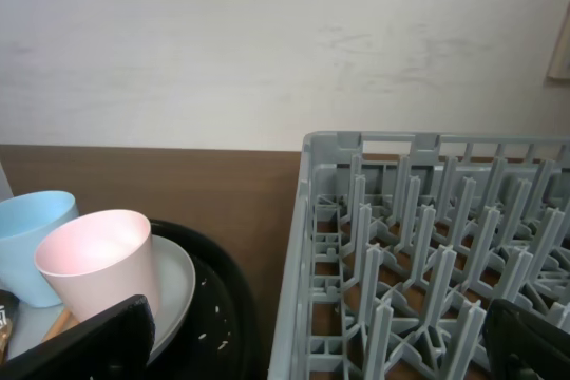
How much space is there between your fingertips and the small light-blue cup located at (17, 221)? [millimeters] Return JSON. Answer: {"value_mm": 336}
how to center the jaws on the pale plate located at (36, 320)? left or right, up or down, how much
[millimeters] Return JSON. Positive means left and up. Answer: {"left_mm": 235, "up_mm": -149}
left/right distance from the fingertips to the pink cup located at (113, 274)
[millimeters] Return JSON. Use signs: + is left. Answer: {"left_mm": 137}
